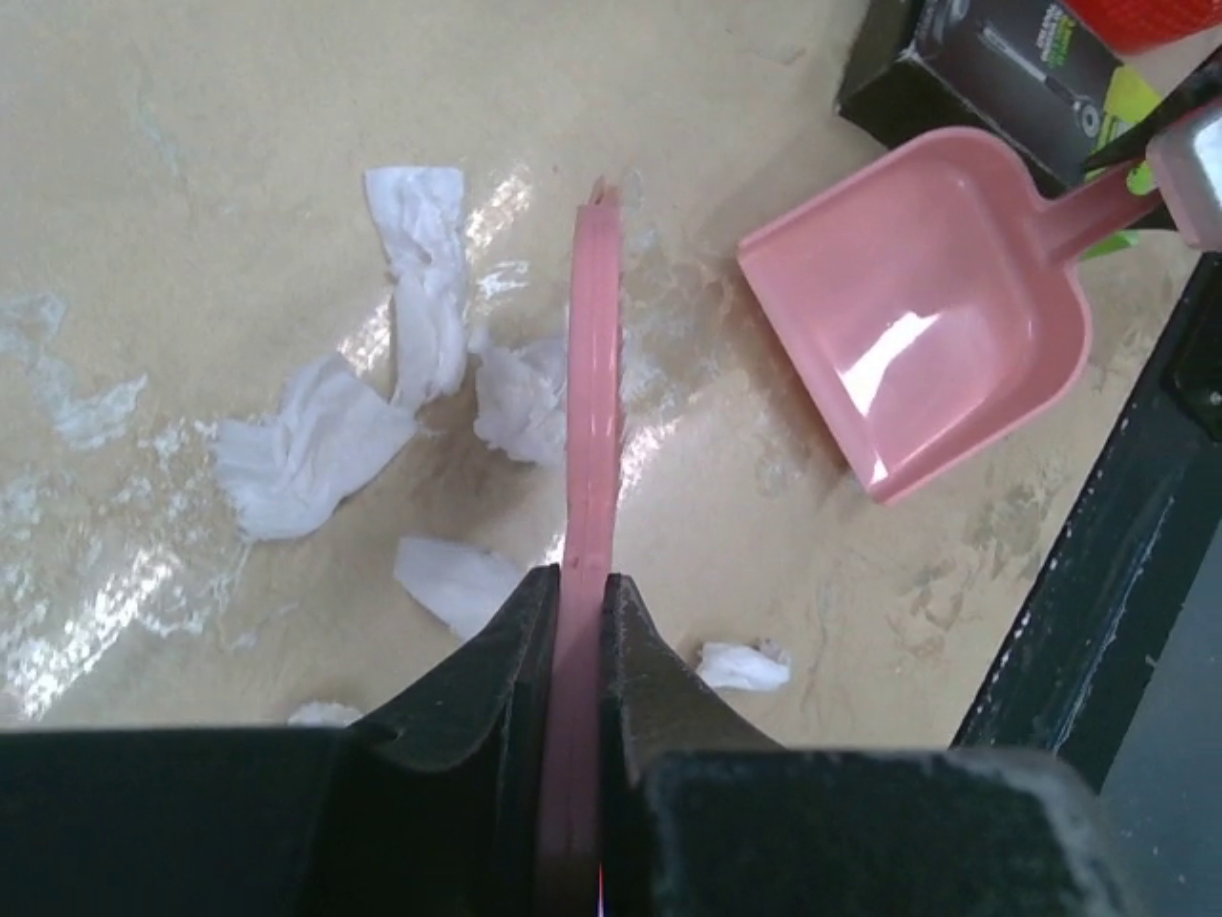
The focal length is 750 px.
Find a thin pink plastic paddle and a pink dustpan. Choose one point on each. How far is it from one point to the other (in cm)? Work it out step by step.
Thin pink plastic paddle: pixel (566, 854), depth ~ 9.6 cm
Pink dustpan: pixel (919, 291), depth ~ 35.6 cm
Difference in the image plane ~ 20.1 cm
Depth difference = 35.6 - 9.6 = 26.0 cm
Straight-line distance = sqrt(difference in the image plane**2 + depth difference**2) = sqrt(20.1**2 + 26.0**2) = 32.9 cm
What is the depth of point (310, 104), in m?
0.294
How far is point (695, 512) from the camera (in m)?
0.356
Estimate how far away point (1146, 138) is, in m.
0.308
